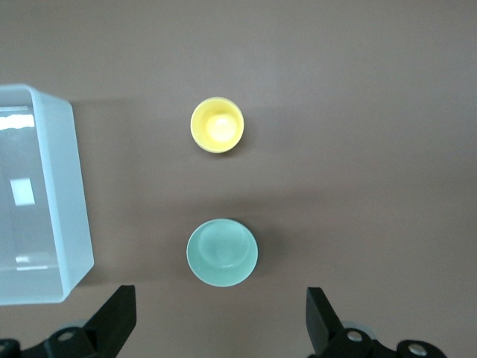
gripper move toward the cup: 3.0 centimeters left / 13.0 centimeters up / 33.7 centimeters forward.
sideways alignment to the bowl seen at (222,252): 2.4 centimeters left.
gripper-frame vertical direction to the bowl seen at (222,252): Down.
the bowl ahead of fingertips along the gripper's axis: 36.2 centimeters.
